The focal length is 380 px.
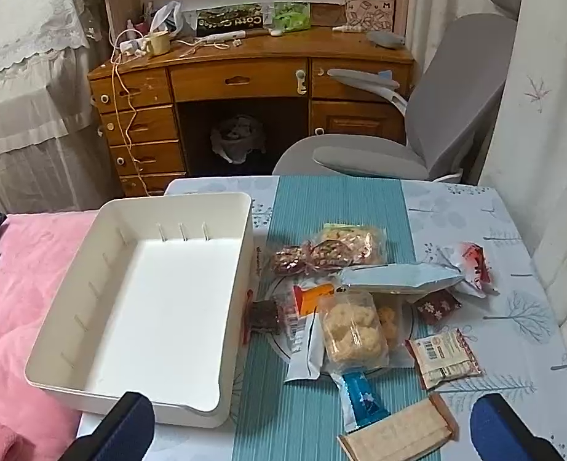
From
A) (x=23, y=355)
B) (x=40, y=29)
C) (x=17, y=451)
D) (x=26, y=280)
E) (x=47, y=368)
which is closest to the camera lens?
(x=47, y=368)

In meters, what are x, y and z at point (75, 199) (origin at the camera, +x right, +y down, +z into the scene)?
(-0.923, -0.169, 1.506)

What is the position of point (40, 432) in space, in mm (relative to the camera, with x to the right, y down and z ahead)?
(-430, 324, 486)

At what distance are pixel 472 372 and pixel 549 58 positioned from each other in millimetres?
504

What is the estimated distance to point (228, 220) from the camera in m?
0.578

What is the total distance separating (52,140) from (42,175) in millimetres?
202

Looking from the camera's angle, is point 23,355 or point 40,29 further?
point 40,29

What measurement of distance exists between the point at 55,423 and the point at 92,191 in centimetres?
121.1

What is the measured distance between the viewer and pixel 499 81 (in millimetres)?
610

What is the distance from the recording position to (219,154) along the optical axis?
5.705 feet

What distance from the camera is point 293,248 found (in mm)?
555

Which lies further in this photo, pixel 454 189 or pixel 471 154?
pixel 471 154

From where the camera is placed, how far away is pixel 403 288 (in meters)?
0.426

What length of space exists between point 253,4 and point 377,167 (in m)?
1.210

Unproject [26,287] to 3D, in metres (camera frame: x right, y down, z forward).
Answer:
(-0.606, 0.106, 0.736)

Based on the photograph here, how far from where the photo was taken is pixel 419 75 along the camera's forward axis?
1151 mm

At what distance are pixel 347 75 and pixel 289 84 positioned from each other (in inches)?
8.42

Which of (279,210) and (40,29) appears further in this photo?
(40,29)

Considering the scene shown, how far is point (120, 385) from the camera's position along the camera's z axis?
16.84 inches

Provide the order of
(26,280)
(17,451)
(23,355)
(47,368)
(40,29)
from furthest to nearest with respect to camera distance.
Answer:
(40,29) > (26,280) > (23,355) > (17,451) > (47,368)

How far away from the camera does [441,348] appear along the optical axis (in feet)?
1.409

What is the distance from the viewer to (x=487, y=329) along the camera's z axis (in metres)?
0.462

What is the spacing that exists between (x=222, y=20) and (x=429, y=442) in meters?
1.575
